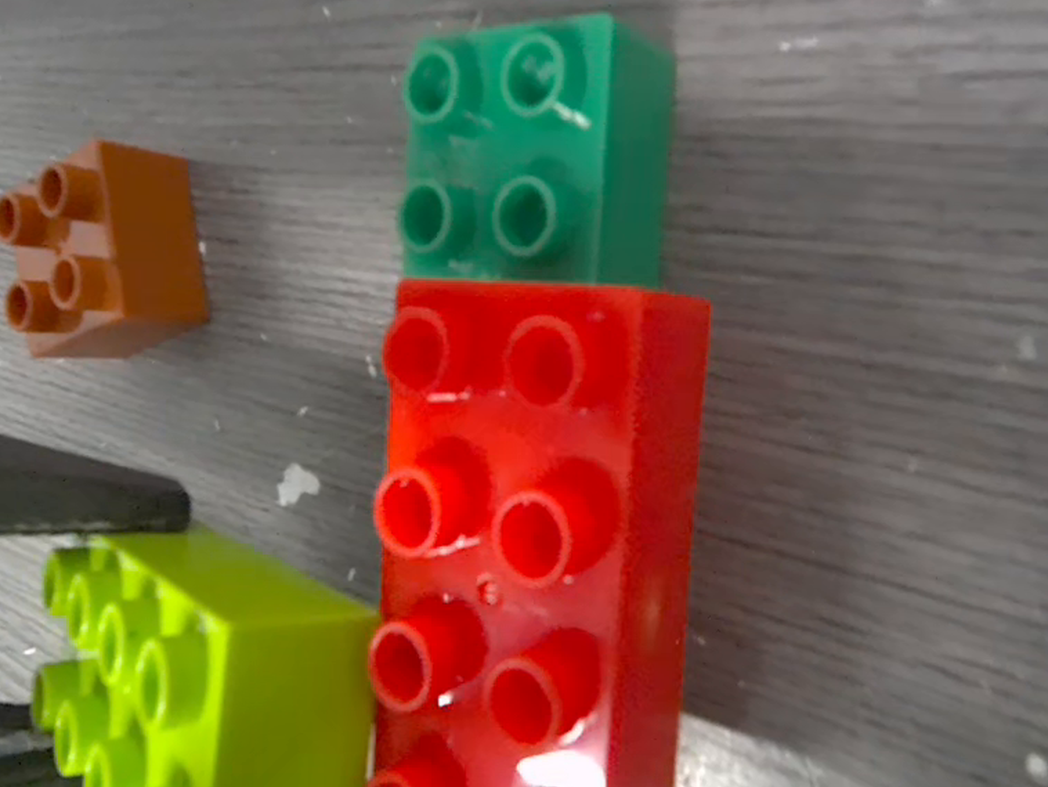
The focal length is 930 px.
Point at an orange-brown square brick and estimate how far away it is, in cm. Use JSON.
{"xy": [108, 248], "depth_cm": 17.2}
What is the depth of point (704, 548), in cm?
13.0
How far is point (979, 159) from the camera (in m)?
0.109
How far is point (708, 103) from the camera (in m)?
0.127
